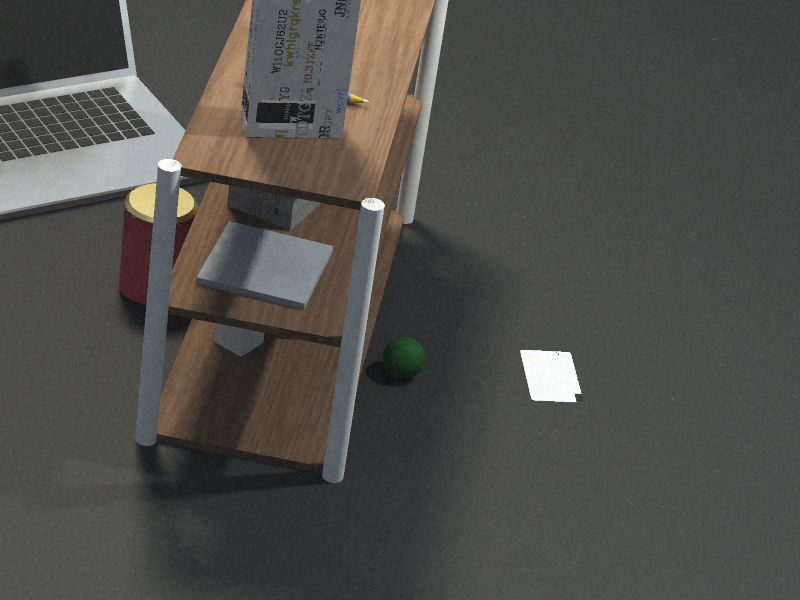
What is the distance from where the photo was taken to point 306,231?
2.18m

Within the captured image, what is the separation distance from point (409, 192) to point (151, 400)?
1.657 feet

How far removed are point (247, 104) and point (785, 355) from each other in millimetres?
710

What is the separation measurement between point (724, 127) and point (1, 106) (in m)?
0.89

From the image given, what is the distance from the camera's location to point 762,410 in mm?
2308

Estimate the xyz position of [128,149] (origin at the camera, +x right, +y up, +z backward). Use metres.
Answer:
(-0.307, 0.170, -2.540)

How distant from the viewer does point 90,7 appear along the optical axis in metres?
2.64

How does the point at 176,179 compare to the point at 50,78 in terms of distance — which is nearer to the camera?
the point at 176,179

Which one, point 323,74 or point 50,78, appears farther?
point 50,78

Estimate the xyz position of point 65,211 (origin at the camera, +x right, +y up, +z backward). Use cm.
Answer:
(-36.3, 9.6, -244.1)

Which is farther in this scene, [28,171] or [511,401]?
[28,171]

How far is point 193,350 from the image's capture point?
224.9cm

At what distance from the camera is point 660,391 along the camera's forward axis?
2312mm

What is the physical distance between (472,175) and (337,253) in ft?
1.61

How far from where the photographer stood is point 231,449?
212.9 cm

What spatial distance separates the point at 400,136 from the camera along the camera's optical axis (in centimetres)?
235.5

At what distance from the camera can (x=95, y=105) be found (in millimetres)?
2609

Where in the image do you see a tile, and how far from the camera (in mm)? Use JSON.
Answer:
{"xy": [265, 265], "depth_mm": 2110}
